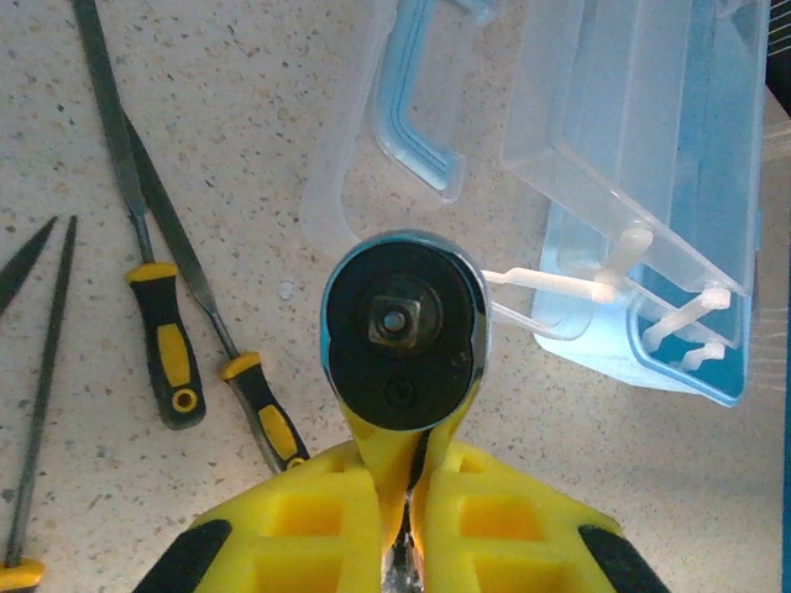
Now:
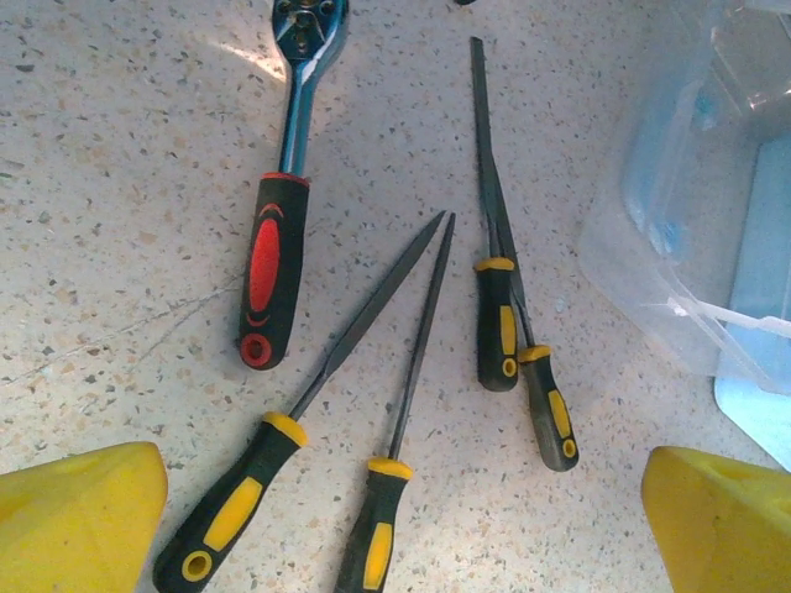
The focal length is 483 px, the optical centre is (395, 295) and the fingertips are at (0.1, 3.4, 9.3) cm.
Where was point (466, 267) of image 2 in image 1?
[114, 282]
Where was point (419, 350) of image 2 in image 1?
[40, 412]
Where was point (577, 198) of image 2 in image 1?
[298, 147]
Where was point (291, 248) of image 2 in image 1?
out of view
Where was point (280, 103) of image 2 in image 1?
out of view
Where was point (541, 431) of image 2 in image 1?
[263, 455]
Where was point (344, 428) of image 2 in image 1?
out of view
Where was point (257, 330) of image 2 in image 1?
out of view
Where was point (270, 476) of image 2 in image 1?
out of view
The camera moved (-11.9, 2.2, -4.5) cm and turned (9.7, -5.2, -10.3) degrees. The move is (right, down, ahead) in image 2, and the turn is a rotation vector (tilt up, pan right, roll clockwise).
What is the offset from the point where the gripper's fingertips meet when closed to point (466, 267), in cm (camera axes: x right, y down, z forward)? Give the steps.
Same point in image 1: (114, 282)
Lens distortion: small
Corrected for the turn = (114, 282) rotated by (-9.7, 5.2, 10.3) degrees = (169, 318)
Shift in x = 169 - 466 = -297 px
Pixels from centre = 169 - 395 = -226 px
Depth = (focal length * move right - pixels from centre * move ahead) / shift = (483 * (-11.9) - (-226) * (-4.5)) / (-297) = (-5747.7 - 1017) / (-297) = -6764.7 / (-297) = 22.8 cm
Right of the camera = (x - centre x) * depth / focal length = (466 - 395) * 22.8 / 483 = 3.4 cm
Down from the camera = (y - centre y) * depth / focal length = (267 - 295) * 22.8 / 483 = -1.3 cm
From the fingertips = (right, down, depth) - fingertips = (3.4, -1.3, 22.8) - (0.1, 3.4, 9.3) = (3.3, -4.7, 13.5) cm
Between the fingers? no
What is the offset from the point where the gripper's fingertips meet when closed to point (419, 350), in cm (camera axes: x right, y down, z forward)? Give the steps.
Same point in image 1: (40, 412)
Lens distortion: small
Corrected for the turn = (40, 412) rotated by (-9.7, 5.2, 10.3) degrees = (68, 430)
Shift in x = 68 - 419 = -351 px
Pixels from centre = 68 - 395 = -327 px
Depth = (focal length * move right - pixels from centre * move ahead) / shift = (483 * (-11.9) - (-327) * (-4.5)) / (-351) = (-5747.7 - 1471.5) / (-351) = -7219.2 / (-351) = 20.6 cm
Right of the camera = (x - centre x) * depth / focal length = (419 - 395) * 20.6 / 483 = 1.0 cm
Down from the camera = (y - centre y) * depth / focal length = (350 - 295) * 20.6 / 483 = 2.3 cm
From the fingertips = (right, down, depth) - fingertips = (1.0, 2.3, 20.6) - (0.1, 3.4, 9.3) = (0.9, -1.1, 11.3) cm
Between the fingers? no
